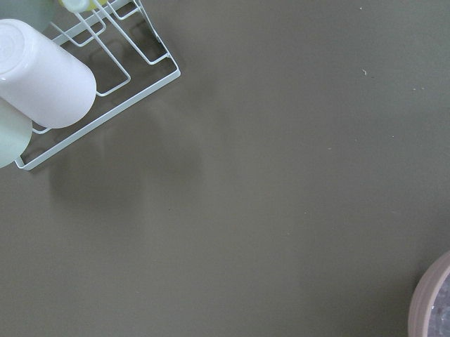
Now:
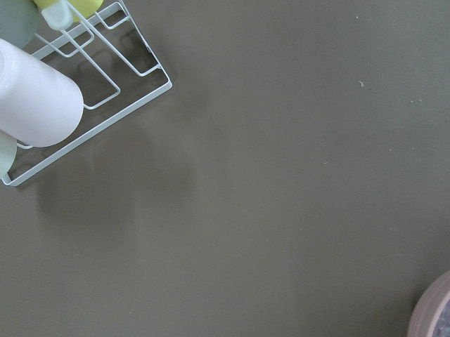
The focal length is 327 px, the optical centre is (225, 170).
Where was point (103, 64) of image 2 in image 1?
[114, 53]
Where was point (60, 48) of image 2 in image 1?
[73, 37]
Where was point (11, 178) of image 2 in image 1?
[24, 162]
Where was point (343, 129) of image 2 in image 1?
[347, 116]
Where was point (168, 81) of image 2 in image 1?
[176, 69]
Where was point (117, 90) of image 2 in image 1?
[128, 78]
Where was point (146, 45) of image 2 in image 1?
[156, 35]
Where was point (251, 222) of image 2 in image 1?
[256, 205]
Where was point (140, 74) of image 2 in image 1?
[150, 62]
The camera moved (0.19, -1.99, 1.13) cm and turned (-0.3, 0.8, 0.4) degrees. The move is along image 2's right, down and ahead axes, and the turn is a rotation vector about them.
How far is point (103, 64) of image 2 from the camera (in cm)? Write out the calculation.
Match in image 1: (114, 53)
Lens distortion: small
Without the rotation = (114, 53) rotated by (0.3, -0.8, -0.4) degrees = (108, 51)
Disparity in y = 51 - 64 = -13 px
Pixels from centre = 51 - 170 = -119 px
Depth = (focal length · move down - pixels from centre · move ahead) / disparity = (327 · (-1.99) - (-119) · 1.13) / (-13) = (-650.73 - (-134.47)) / (-13) = -516.26 / (-13) = 39.7 cm
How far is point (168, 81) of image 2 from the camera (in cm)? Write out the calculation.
Match in image 1: (176, 69)
Lens distortion: small
Without the rotation = (176, 69) rotated by (0.3, -0.8, -0.4) degrees = (171, 67)
Disparity in y = 67 - 81 = -14 px
Pixels from centre = 67 - 170 = -103 px
Depth = (focal length · move down - pixels from centre · move ahead) / disparity = (327 · (-1.99) - (-103) · 1.13) / (-14) = (-650.73 - (-116.39)) / (-14) = -534.34 / (-14) = 38.2 cm
